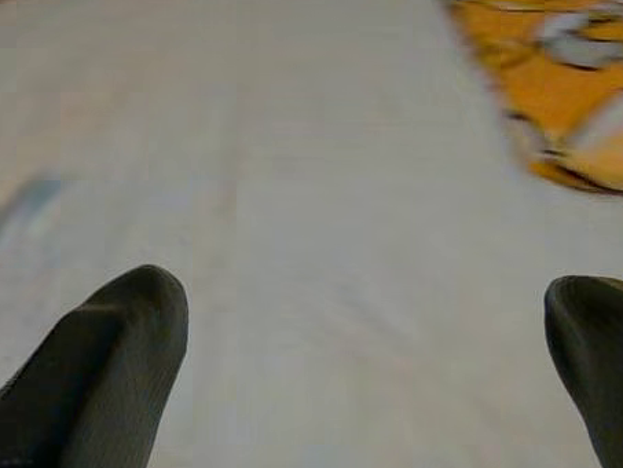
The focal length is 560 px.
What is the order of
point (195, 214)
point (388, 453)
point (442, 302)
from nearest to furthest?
point (388, 453)
point (442, 302)
point (195, 214)

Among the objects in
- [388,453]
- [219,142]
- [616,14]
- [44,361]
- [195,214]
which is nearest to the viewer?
[44,361]

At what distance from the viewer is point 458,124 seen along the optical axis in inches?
19.09

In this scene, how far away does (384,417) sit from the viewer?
259 mm

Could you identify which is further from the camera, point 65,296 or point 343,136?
point 343,136

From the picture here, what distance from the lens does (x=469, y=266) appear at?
1.098ft

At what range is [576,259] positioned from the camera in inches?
12.85

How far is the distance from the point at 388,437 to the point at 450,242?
0.145 meters

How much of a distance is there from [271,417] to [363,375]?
0.165 feet

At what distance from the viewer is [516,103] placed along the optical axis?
0.487 meters

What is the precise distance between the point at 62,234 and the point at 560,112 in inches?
15.88

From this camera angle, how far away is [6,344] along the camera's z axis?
0.320 meters

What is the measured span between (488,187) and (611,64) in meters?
0.239

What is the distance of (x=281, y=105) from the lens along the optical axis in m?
0.558

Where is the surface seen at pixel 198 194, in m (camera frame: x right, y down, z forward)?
(-0.087, -0.030, 0.432)

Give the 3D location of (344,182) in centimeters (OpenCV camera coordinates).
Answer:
(2.5, -3.9, 42.9)

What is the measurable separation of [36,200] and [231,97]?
225 millimetres

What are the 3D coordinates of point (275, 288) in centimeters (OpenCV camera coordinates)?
(-2.2, 3.3, 33.6)

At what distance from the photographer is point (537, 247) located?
0.341 m

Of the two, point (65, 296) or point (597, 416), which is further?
point (65, 296)

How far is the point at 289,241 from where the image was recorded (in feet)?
1.220

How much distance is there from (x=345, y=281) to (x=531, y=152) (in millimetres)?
195

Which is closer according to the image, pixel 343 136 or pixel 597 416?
pixel 597 416
